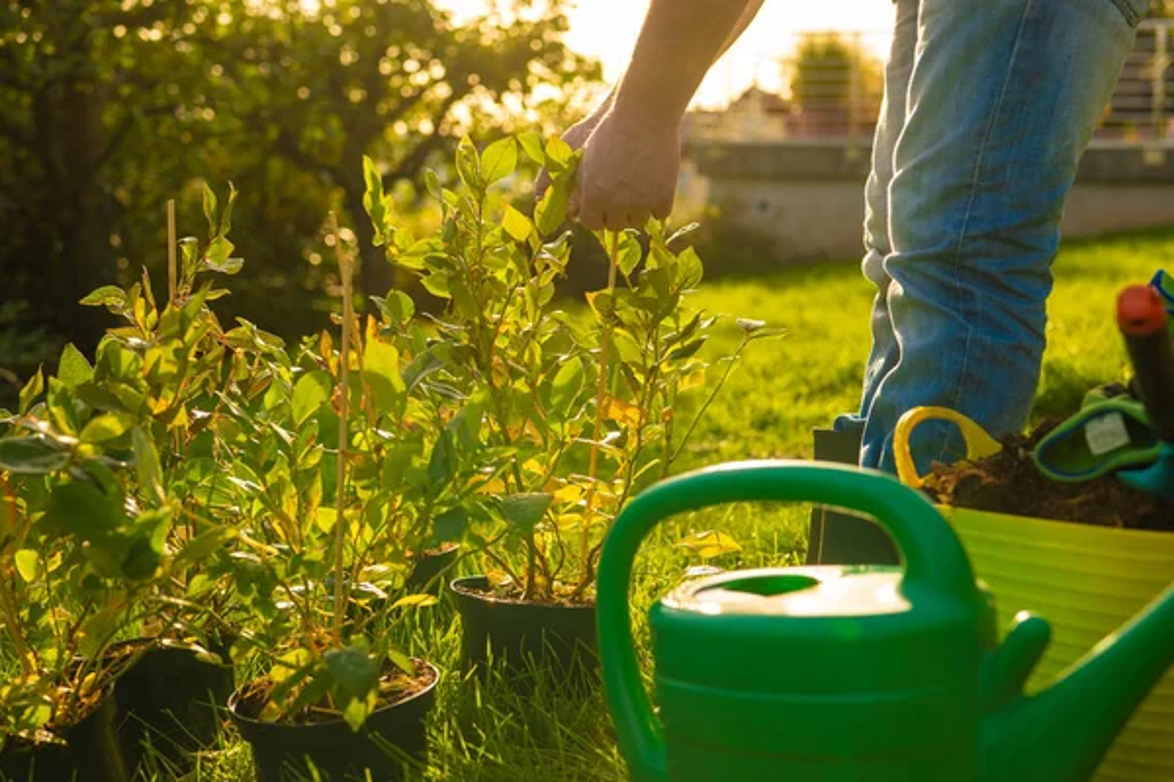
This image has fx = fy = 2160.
> please estimate depth for the black pot rim seen at (331, 722)
Answer in metres.
1.77 m
> Compute the real length of the black pot rim seen at (331, 722). Answer in metres.
0.17 m
